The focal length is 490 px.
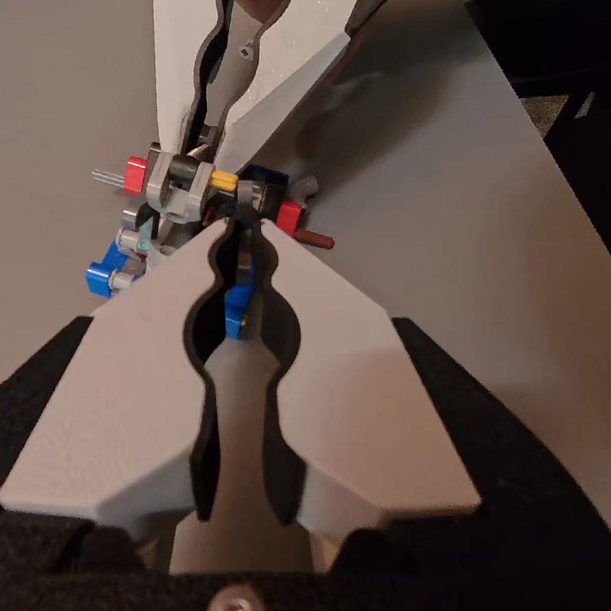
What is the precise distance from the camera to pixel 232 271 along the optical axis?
0.125m

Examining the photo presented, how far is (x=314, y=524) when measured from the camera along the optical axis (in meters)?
0.074

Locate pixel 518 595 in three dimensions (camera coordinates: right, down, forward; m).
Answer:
(0.023, 0.032, 0.061)

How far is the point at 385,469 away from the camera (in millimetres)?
73

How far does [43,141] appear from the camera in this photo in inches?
8.78

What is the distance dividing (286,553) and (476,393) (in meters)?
0.095

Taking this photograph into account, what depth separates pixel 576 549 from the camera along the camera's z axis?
0.219 feet

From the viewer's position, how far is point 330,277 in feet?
0.361

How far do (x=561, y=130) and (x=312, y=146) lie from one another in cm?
12.7

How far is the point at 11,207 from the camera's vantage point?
20.4 centimetres

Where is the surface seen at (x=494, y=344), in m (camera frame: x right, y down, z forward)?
(0.065, 0.013, 0.187)

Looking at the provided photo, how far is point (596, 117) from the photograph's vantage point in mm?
258

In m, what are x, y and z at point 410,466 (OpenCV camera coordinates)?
(0.014, 0.022, 0.073)

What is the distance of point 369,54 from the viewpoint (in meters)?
0.258
